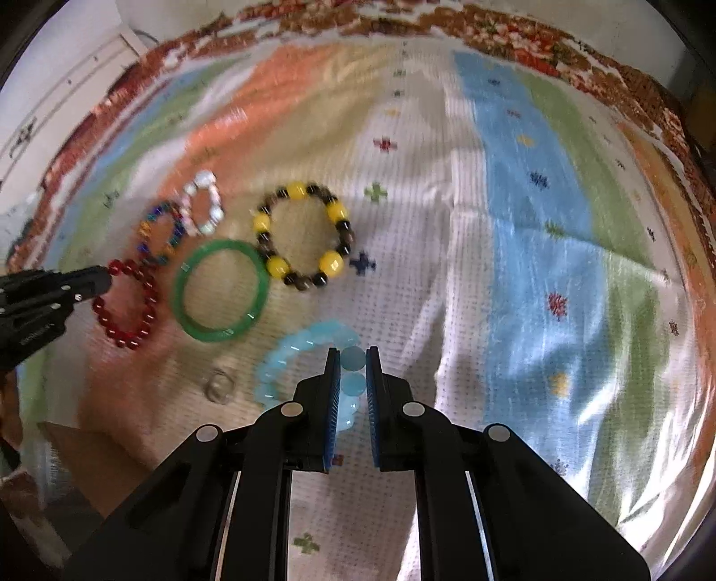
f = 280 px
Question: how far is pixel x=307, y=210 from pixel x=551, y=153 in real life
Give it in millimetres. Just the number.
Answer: 256

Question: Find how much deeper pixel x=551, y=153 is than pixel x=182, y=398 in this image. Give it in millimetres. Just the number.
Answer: 66

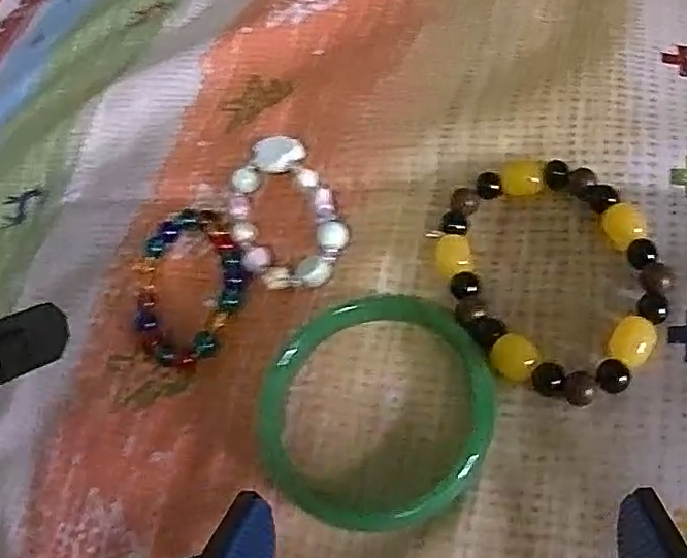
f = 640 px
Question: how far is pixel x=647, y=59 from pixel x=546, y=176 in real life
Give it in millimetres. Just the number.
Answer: 71

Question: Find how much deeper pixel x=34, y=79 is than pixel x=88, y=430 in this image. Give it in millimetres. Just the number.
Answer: 186

